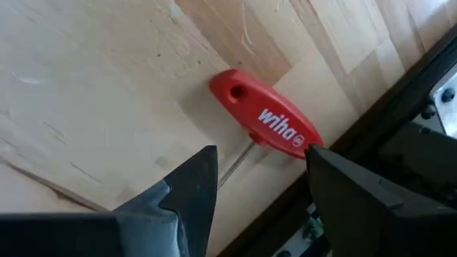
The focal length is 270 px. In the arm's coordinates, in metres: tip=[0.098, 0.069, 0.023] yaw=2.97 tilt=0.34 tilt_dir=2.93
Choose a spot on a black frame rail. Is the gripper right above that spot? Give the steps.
Black frame rail: pixel (396, 97)
Spot straight below the gripper: (243, 131)
Error right in the picture: about 0.103 m
Error up in the picture: about 0.006 m
Picture right, in the arm's axes = (cos(yaw), sin(yaw)) = (cos(2.97), sin(2.97)) = (-0.985, 0.171)
Picture up, in the arm's axes = (-sin(yaw), cos(yaw)) = (-0.171, -0.985)
Move = error right * picture right + error up * picture up = 0.103 * (-0.985, 0.171) + 0.006 * (-0.171, -0.985) = (-0.102, 0.012) m
Target = tip + move = (0.098, 0.069) + (-0.102, 0.012) = (-0.004, 0.081) m
Length of the move = sqrt((-0.102)^2 + 0.012^2) = 0.103 m
Lined up (within 0.02 m)? 0.103 >= 0.02, so no
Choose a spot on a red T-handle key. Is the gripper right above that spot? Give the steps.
Red T-handle key: pixel (266, 118)
Spot straight below the gripper: (243, 131)
Error right in the picture: about 0.010 m
Error up in the picture: about 0.007 m
Picture right, in the arm's axes = (cos(yaw), sin(yaw)) = (cos(2.97), sin(2.97)) = (-0.985, 0.171)
Picture up, in the arm's axes = (-sin(yaw), cos(yaw)) = (-0.171, -0.985)
Move = error right * picture right + error up * picture up = 0.010 * (-0.985, 0.171) + 0.007 * (-0.171, -0.985) = (-0.011, -0.005) m
Target = tip + move = (0.098, 0.069) + (-0.011, -0.005) = (0.087, 0.064) m
Length of the move = sqrt((-0.011)^2 + (-0.005)^2) = 0.012 m
Lined up (within 0.02 m)? 0.012 < 0.02, so yes
